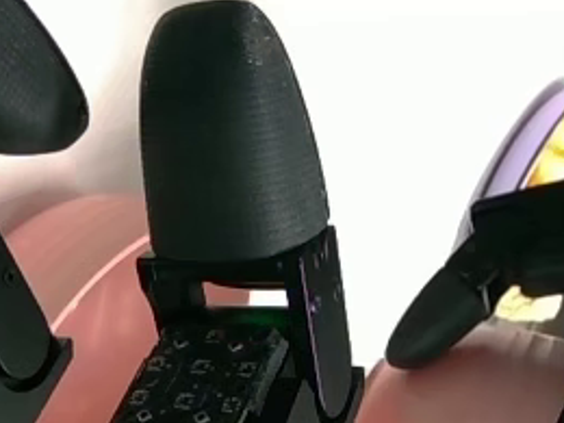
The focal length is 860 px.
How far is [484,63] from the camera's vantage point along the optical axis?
60.5 centimetres

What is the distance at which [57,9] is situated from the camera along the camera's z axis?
25.7 cm

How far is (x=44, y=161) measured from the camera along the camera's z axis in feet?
0.912

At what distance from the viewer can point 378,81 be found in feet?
1.546

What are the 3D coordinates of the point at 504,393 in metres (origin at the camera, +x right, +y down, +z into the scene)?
(0.070, 0.058, 0.267)

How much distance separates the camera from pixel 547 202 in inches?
11.14

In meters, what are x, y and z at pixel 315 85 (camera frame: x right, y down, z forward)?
(0.015, -0.058, 0.414)

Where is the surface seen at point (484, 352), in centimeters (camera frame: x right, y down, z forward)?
(6.7, 4.7, 28.3)

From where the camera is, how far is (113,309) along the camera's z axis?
1.005 feet

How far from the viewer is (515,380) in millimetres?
270

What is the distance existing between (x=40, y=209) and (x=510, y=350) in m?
0.163

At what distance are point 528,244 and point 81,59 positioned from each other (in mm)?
154

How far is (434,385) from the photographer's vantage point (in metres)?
0.279

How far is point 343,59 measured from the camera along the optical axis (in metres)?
0.428
